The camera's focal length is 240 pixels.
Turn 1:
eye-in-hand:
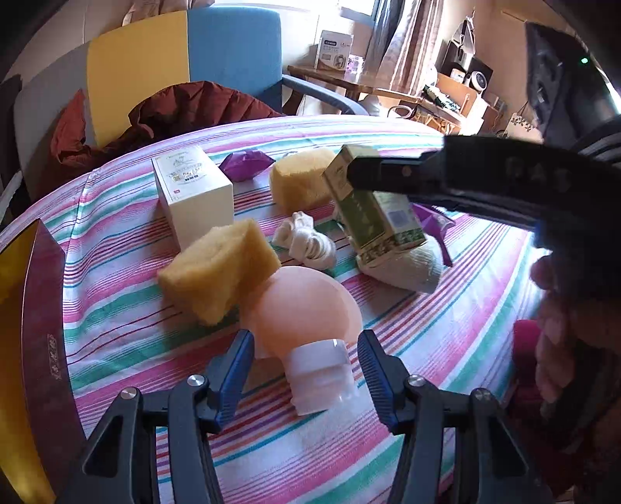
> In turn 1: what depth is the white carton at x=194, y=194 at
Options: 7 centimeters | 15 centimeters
15 centimeters
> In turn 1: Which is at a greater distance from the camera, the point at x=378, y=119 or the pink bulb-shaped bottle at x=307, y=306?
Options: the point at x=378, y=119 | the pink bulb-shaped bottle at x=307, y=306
the point at x=378, y=119
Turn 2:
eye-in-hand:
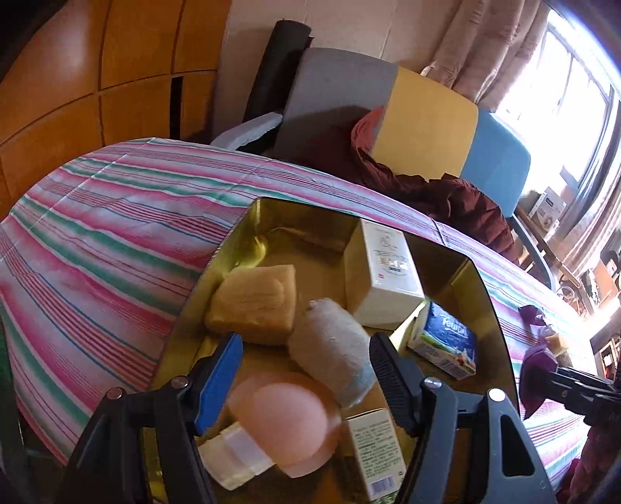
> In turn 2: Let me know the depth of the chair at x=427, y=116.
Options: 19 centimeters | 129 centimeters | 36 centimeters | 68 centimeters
68 centimeters
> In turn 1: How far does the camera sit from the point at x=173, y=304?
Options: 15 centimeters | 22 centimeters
15 centimeters
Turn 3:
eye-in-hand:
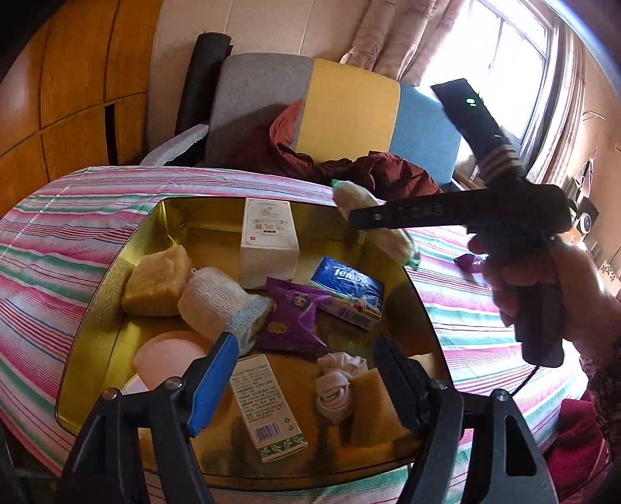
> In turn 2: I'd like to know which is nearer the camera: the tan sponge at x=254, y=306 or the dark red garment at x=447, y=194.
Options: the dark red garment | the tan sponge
the tan sponge
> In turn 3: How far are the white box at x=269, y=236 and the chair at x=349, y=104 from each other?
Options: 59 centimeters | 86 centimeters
86 centimeters
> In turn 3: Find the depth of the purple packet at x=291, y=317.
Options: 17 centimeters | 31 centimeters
17 centimeters
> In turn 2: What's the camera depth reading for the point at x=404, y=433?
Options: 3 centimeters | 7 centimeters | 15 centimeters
15 centimeters
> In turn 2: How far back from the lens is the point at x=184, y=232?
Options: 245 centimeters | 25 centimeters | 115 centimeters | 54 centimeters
25 centimeters
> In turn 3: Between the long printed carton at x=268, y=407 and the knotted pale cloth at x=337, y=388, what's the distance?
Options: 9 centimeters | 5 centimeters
5 centimeters
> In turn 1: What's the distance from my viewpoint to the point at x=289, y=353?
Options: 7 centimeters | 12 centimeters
12 centimeters
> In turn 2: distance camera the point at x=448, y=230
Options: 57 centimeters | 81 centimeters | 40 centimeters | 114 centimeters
40 centimeters
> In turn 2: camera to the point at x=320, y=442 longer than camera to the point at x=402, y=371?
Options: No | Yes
Yes
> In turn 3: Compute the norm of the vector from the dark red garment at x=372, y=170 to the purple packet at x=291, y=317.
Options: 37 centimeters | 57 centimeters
57 centimeters
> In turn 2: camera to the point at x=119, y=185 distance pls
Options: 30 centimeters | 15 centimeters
30 centimeters
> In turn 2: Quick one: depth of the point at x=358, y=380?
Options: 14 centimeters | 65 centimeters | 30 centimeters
14 centimeters
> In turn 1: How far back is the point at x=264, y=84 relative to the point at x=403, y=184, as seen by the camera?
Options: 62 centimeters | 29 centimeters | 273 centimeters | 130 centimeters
62 centimeters
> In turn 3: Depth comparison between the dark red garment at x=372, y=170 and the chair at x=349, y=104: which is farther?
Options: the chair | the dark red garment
the chair
